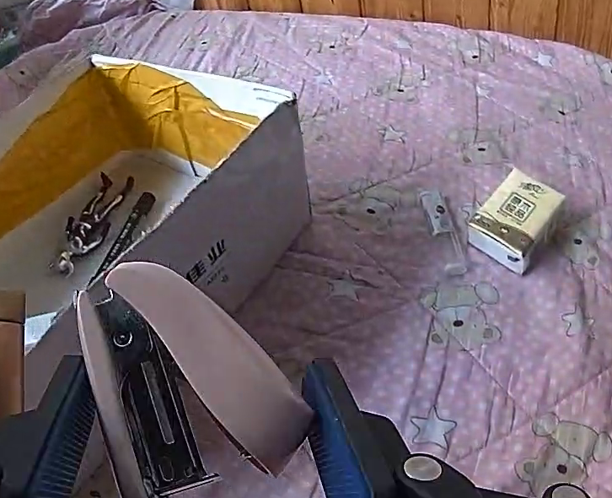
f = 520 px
Prompt: Check whether the camera can see a pink stapler.
Response: Yes

